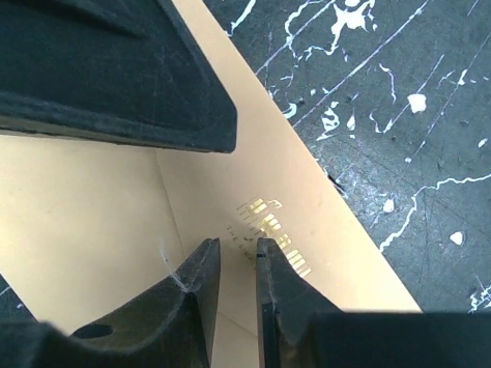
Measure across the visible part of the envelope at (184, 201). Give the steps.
Real size ≈ 10.8 cm
Edges: (32, 312), (289, 125)
Size in the image = √((289 - 32)² + (312 - 125)²) = 318 px
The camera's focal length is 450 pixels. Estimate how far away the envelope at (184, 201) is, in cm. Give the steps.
Depth = focal length × real size / size in the image = 450 × 10.8 / 318 = 15.3 cm
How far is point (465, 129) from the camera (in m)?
0.152
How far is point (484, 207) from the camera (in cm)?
15.4
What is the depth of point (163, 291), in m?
0.097
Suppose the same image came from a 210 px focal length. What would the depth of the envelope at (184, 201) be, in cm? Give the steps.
Depth = focal length × real size / size in the image = 210 × 10.8 / 318 = 7.1 cm
